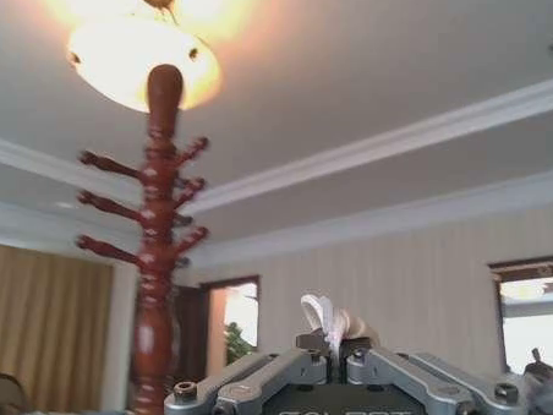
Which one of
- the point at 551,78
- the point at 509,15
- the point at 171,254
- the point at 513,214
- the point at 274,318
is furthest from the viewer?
the point at 274,318

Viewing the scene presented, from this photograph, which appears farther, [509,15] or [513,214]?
[513,214]

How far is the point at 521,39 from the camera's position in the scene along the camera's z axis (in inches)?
87.34

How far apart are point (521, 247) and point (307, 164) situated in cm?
167.8

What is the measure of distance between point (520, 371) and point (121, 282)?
3.967 m

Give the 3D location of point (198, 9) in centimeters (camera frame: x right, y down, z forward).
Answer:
(-32.9, -84.9, 211.5)

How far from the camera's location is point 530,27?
214.5cm

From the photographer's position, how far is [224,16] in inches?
85.01

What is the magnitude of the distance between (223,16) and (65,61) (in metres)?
0.910

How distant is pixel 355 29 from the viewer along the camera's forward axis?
2206 millimetres

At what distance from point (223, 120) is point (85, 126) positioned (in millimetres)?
909

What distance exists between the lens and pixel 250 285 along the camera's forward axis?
5.093 meters

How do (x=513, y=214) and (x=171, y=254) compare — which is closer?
(x=171, y=254)

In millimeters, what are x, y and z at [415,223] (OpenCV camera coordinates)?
(1175, 134, 3981)

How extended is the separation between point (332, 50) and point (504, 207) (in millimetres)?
2016

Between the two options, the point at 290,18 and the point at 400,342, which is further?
the point at 400,342

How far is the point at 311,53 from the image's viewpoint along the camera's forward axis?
2.382 m

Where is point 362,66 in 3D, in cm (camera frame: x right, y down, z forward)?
(44.5, -71.9, 246.6)

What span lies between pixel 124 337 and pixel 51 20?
3584 millimetres

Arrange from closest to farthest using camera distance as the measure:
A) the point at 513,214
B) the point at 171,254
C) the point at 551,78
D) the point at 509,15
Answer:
1. the point at 171,254
2. the point at 509,15
3. the point at 551,78
4. the point at 513,214

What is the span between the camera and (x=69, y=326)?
16.727 feet

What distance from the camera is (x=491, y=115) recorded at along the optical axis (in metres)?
2.729

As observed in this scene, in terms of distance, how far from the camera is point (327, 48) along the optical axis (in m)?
2.337
